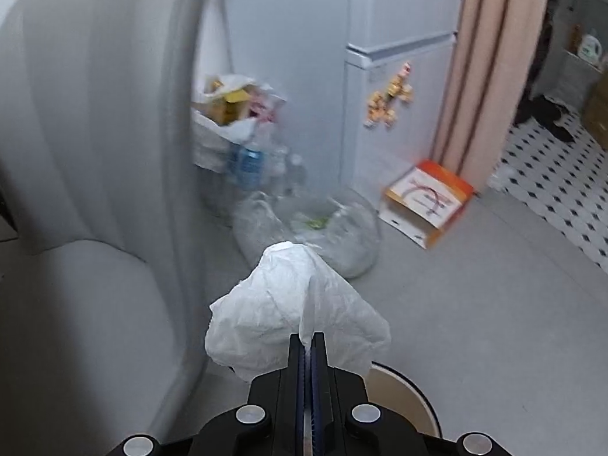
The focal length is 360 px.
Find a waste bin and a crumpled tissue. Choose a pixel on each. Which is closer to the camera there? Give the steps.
Waste bin: at (411, 394), depth: about 41.5 cm
Crumpled tissue: at (294, 307), depth: about 12.0 cm
Compare the depths: 12.0 < 41.5
Closer to the camera: crumpled tissue
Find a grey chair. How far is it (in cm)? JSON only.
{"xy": [87, 184], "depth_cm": 46.2}
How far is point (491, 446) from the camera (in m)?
0.062
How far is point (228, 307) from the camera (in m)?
0.125
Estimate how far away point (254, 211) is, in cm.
85.9
